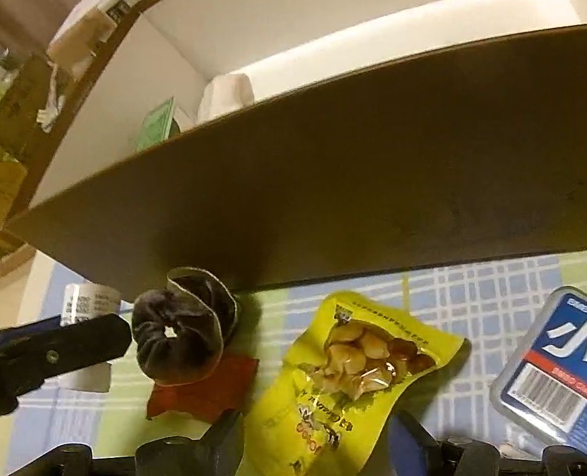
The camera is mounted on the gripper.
- What depth would a depth sensor at the camera report for the spot at (5,277), in centimeters? A rough figure will do. Just the number.
= 126
- Looking at this photo, what's the depth of the spot at (383,189), in centimeters? A rough figure will do. Just the number.
= 18
- what depth is the spot at (569,294) at
Use centimeters. A rough figure will do. Just the number.
= 15
- So how far away from us is the spot at (342,200) in this picture, in centimeters? A rough figure will do. Just the number.
= 19
- From the camera, how far is the spot at (44,274), in centimeters? A rough figure will do. Just the number.
= 45
- Does the camera see the spot at (533,374) from a shorter distance than the spot at (91,313)? (yes/no)
= yes
